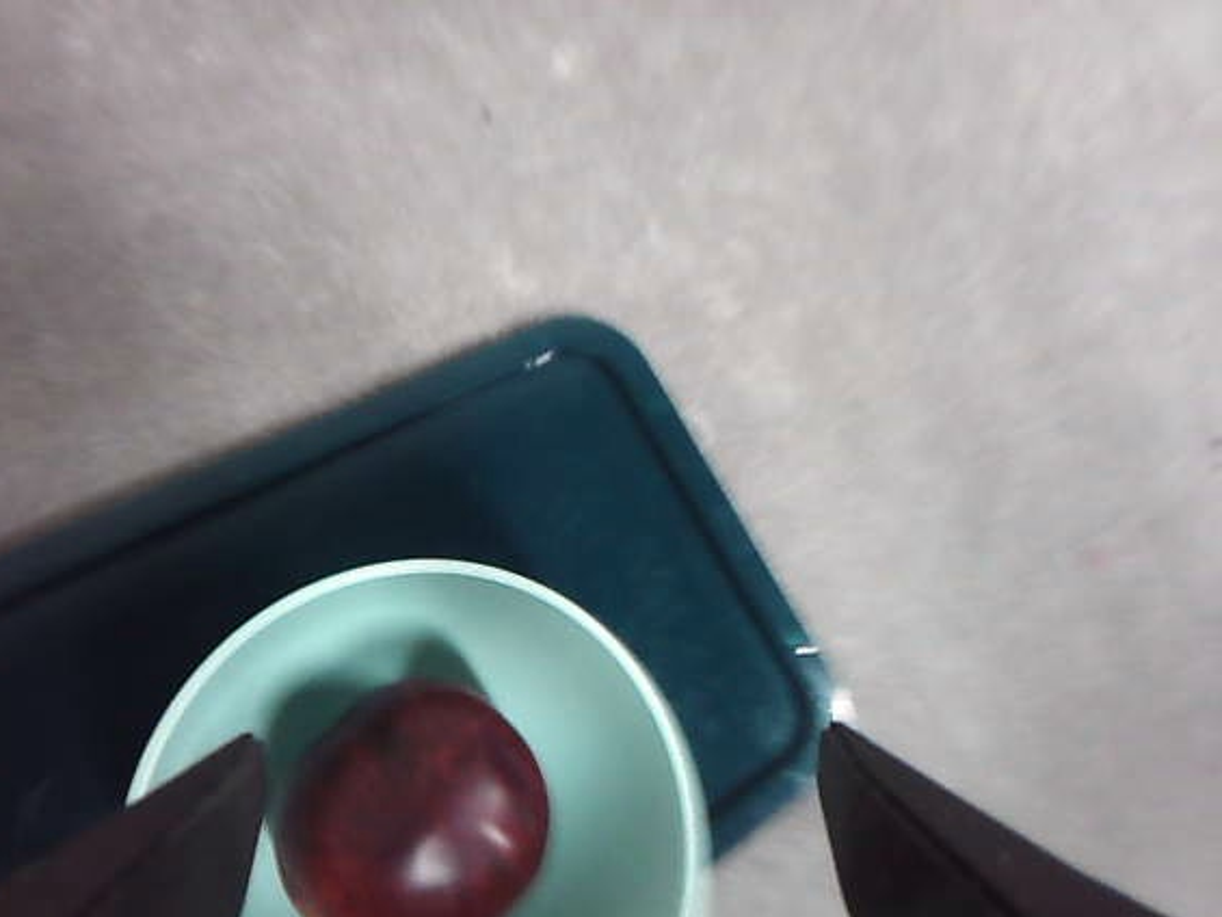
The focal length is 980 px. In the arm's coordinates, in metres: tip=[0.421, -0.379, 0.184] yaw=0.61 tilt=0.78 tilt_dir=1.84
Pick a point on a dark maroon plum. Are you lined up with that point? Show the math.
Dark maroon plum: at (414, 820)
Where the gripper would land if lowered straight down: (406, 814)
Gap right in the image ~ 0.002 m
Gap up in the image ~ -0.002 m
Image right, in the arm's axes = (cos(yaw), sin(yaw)) = (cos(0.61), sin(0.61)) = (0.820, 0.573)
Image up, in the arm's axes = (-sin(yaw), cos(yaw)) = (-0.573, 0.820)
Move = gap right * image right + gap up * image up = 0.002 * (0.820, 0.573) + (-0.002) * (-0.573, 0.820) = (0.003, 0.000) m
Goal = tip + move = (0.421, -0.379) + (0.003, 0.000) = (0.424, -0.379) m
Length of the move = sqrt(0.003**2 + 0.000**2) = 0.003 m
Lined up (within 0.02 m)? 0.003 < 0.02, so yes
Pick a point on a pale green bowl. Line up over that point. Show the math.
Pale green bowl: at (641, 714)
Where the gripper would land if lowered straight down: (406, 814)
Gap right in the image ~ 0.053 m
Gap up in the image ~ 0.022 m
Image right, in the arm's axes = (cos(yaw), sin(yaw)) = (cos(0.61), sin(0.61)) = (0.820, 0.573)
Image up, in the arm's axes = (-sin(yaw), cos(yaw)) = (-0.573, 0.820)
Move = gap right * image right + gap up * image up = 0.053 * (0.820, 0.573) + 0.022 * (-0.573, 0.820) = (0.031, 0.048) m
Goal = tip + move = (0.421, -0.379) + (0.031, 0.048) = (0.452, -0.331) m
Length of the move = sqrt(0.031**2 + 0.048**2) = 0.057 m
Lined up before the move (within 0.02 m)? 0.057 >= 0.02, so no
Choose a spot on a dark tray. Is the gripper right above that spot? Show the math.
Dark tray: at (593, 474)
Where the gripper would land if lowered straight down: (406, 814)
Gap right in the image ~ 0.061 m
Gap up in the image ~ 0.104 m
Image right, in the arm's axes = (cos(yaw), sin(yaw)) = (cos(0.61), sin(0.61)) = (0.820, 0.573)
Image up, in the arm's axes = (-sin(yaw), cos(yaw)) = (-0.573, 0.820)
Move = gap right * image right + gap up * image up = 0.061 * (0.820, 0.573) + 0.104 * (-0.573, 0.820) = (-0.010, 0.120) m
Goal = tip + move = (0.421, -0.379) + (-0.010, 0.120) = (0.411, -0.259) m
Length of the move = sqrt((-0.010)**2 + 0.120**2) = 0.120 m
Lined up (within 0.02 m)? 0.120 >= 0.02, so no
